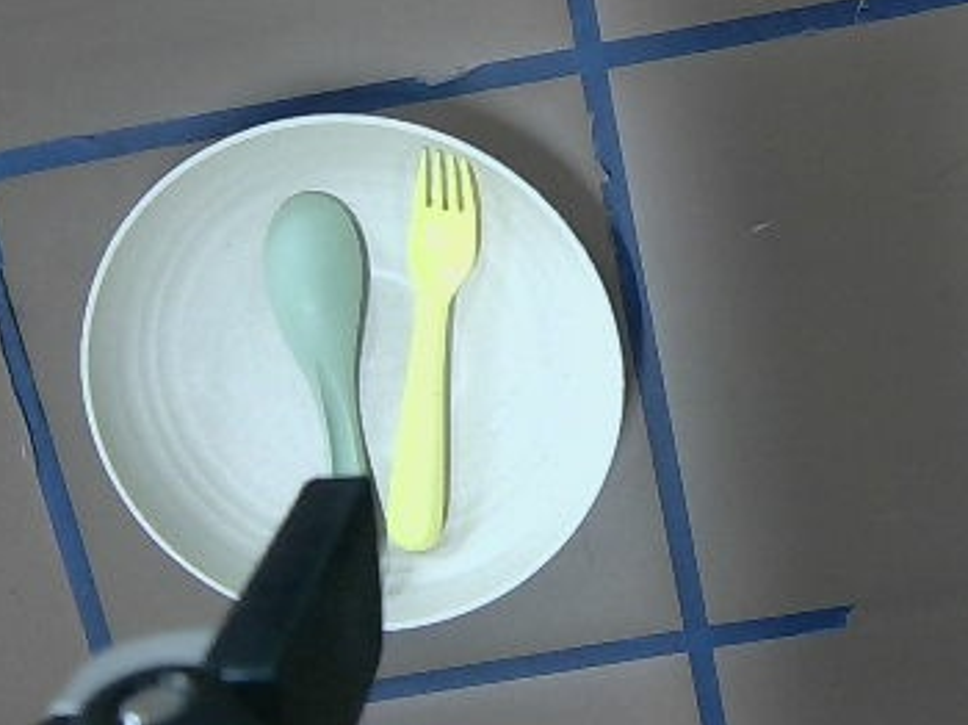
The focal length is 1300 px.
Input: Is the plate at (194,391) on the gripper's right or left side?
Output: Left.
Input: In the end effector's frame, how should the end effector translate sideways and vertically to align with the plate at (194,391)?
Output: Left: 0.202 metres, down: 0.107 metres.
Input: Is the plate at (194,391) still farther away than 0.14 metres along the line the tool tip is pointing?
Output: Yes.
